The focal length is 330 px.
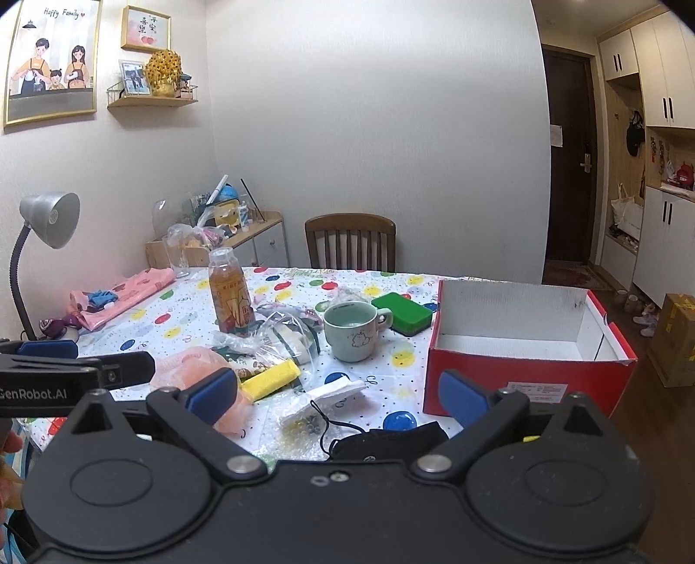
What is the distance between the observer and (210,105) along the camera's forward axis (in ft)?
4.435

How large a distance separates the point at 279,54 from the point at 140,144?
0.749 metres

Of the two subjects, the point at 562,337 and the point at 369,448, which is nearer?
the point at 369,448

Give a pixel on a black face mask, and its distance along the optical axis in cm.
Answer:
(387, 441), 33.8 cm

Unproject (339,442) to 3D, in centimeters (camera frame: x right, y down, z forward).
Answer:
(-0.2, 16.8, 34.4)

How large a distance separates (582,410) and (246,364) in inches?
18.53

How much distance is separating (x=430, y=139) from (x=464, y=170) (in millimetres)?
194

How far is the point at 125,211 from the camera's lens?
3.216ft

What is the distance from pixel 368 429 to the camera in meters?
0.377

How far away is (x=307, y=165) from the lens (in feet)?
4.573

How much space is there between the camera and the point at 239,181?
1504 mm

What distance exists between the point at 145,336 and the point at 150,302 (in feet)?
0.681

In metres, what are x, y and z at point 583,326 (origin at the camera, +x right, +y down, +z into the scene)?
(0.410, 0.051, 0.433)

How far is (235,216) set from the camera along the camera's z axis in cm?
130.0

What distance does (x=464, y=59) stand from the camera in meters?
1.003

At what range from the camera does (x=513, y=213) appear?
123.4cm

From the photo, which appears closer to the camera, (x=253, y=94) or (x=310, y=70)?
(x=310, y=70)

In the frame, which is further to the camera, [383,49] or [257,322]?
[383,49]
